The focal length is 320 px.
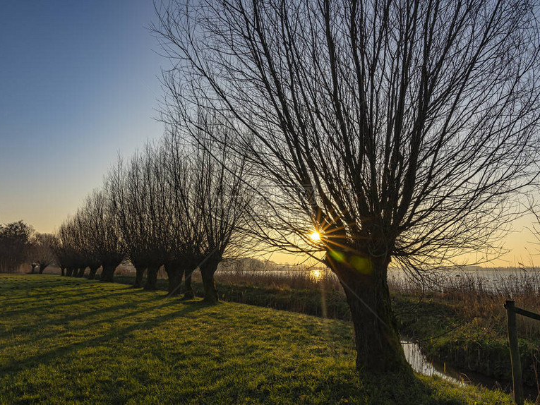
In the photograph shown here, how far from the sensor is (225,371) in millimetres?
5411

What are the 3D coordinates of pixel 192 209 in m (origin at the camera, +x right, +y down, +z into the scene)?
(-3.71, 0.32, 15.06)

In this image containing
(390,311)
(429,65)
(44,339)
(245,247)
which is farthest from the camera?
(245,247)

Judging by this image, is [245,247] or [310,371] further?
[245,247]

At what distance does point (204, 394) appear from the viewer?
4.50 m

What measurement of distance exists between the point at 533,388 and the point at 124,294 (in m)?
17.5

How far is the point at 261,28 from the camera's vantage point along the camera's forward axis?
4.01 metres

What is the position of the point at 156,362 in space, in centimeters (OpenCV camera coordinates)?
(-213, 300, 590)

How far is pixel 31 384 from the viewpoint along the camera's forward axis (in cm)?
479

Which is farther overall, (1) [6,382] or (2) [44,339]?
(2) [44,339]

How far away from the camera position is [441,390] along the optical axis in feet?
14.2

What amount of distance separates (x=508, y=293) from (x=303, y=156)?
33.4 ft

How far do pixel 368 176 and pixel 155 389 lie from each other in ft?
14.1

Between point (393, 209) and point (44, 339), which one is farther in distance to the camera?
point (44, 339)

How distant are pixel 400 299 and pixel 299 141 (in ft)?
40.6

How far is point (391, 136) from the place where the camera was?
4061 millimetres

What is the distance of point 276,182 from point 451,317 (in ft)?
32.8

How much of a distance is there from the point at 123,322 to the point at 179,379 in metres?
5.75

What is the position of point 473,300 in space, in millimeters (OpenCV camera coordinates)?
(7363, 3543, 11662)

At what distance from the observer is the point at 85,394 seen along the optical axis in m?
4.47

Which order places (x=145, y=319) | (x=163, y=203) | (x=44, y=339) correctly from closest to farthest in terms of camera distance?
(x=44, y=339) < (x=145, y=319) < (x=163, y=203)

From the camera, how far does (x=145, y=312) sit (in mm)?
11808

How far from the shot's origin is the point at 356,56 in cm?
370
